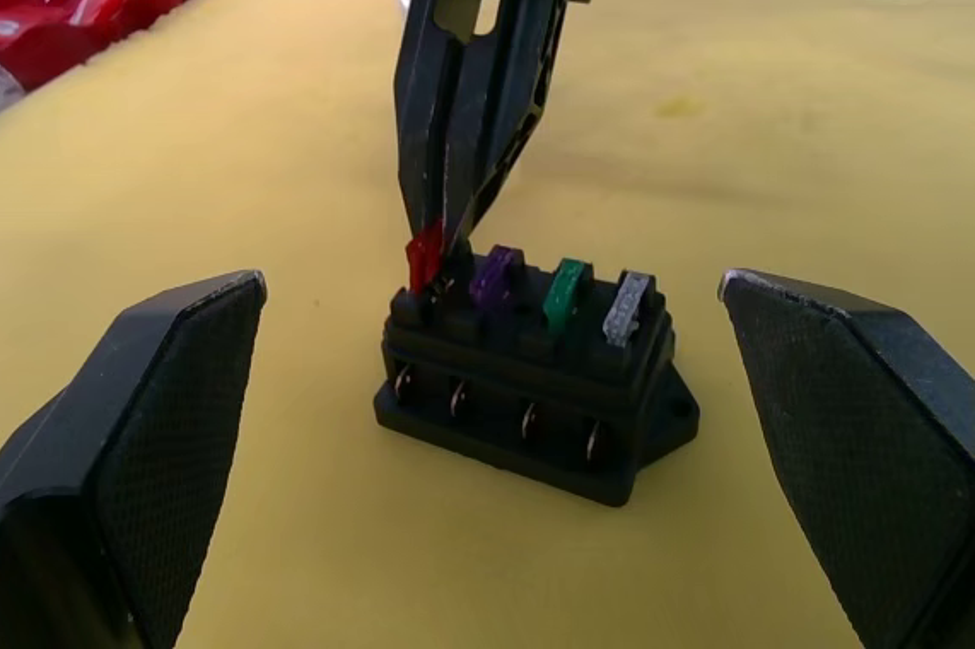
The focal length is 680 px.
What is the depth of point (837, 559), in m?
0.075
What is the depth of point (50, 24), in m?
0.425
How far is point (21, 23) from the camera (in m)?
0.515
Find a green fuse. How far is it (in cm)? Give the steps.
Pixel: (559, 303)
Edges: (550, 328), (576, 261)
Apparent size = √((576 - 550)² + (328 - 261)²) = 72 px
Real size ≈ 1.8 cm
Depth = focal length · real size / apparent size = 680 · 1.8 / 72 = 17.0 cm
